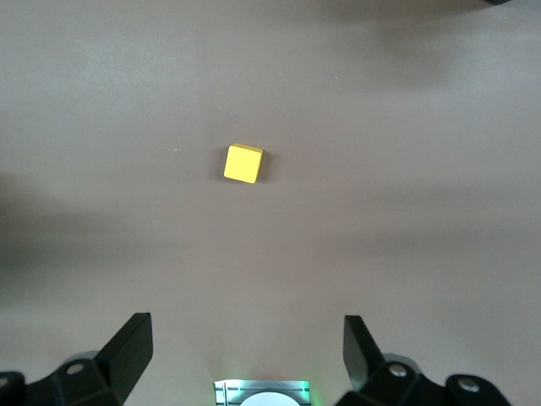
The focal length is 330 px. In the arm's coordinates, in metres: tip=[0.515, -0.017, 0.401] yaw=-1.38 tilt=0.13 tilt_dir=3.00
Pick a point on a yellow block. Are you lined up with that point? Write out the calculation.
Yellow block: at (243, 162)
Spot straight below the gripper: (274, 181)
Error right in the picture ≈ -0.047 m
Error up in the picture ≈ 0.038 m
Picture right, in the arm's axes = (cos(yaw), sin(yaw)) = (cos(-1.38), sin(-1.38)) = (0.190, -0.982)
Picture up, in the arm's axes = (-sin(yaw), cos(yaw)) = (0.982, 0.190)
Move = error right × picture right + error up × picture up = -0.047 × (0.190, -0.982) + 0.038 × (0.982, 0.190) = (0.028, 0.053) m
Goal = tip + move = (0.515, -0.017) + (0.028, 0.053) = (0.543, 0.036) m
Length of the move = √(0.028² + 0.053²) = 0.060 m
Lined up (within 0.02 m)? 0.060 ≥ 0.02, so no
